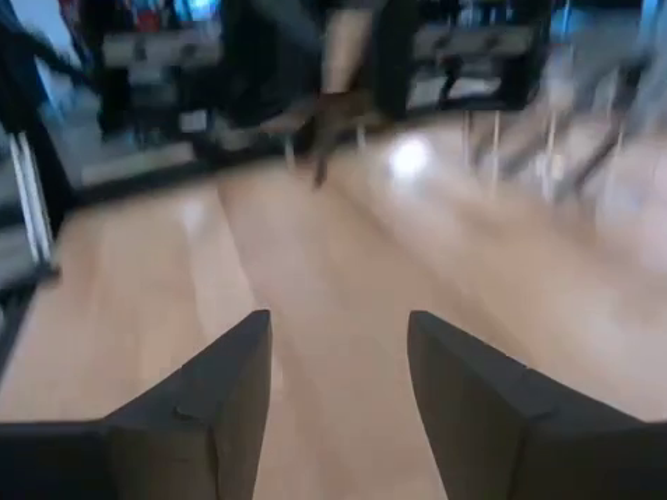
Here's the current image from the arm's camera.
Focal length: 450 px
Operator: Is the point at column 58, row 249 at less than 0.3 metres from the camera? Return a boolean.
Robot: false
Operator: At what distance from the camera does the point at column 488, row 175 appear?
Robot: 0.507 metres.
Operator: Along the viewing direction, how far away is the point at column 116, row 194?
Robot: Roughly 0.584 metres.
